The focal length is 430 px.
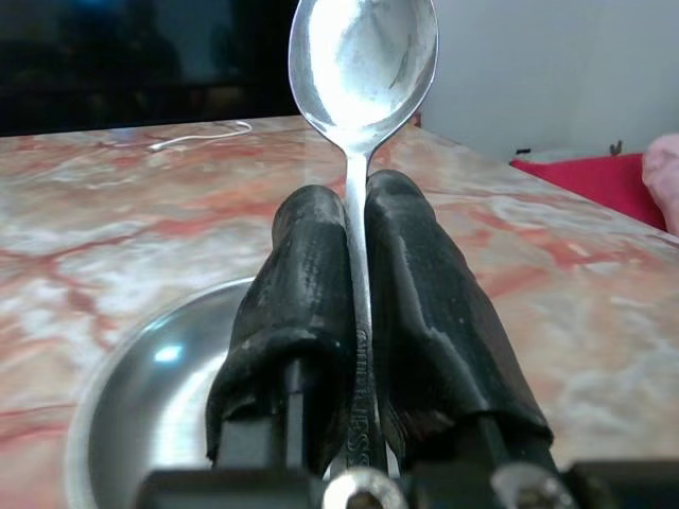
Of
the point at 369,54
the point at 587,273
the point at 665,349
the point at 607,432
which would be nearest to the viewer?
the point at 369,54

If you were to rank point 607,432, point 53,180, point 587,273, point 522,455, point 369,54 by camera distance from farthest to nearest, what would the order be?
1. point 53,180
2. point 587,273
3. point 607,432
4. point 369,54
5. point 522,455

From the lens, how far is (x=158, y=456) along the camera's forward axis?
19.4 centimetres

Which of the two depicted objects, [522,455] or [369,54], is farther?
[369,54]

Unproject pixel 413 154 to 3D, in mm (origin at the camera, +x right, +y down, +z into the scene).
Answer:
(119, -145, 679)

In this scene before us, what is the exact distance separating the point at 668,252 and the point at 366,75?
1.350ft

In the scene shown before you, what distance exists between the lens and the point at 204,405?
0.728ft

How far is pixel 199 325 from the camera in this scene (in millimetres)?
253

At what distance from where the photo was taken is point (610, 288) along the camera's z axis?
339mm

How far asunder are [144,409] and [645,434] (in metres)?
0.254

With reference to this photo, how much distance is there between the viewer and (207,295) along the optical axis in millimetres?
263

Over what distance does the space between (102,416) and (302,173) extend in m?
0.435

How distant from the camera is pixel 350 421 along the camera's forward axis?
0.232 ft

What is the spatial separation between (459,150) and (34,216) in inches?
23.23

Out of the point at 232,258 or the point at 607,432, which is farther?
the point at 232,258

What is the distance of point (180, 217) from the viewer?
452 mm

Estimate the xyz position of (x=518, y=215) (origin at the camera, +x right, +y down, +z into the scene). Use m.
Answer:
(0.197, -0.032, 0.466)

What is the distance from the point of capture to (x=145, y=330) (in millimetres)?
234

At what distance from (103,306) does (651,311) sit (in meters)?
0.404

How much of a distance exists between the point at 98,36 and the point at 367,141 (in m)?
1.167

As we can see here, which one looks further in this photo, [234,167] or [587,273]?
[234,167]

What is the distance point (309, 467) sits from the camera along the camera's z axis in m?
0.069

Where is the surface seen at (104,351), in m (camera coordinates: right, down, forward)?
(-0.149, 0.068, 0.271)
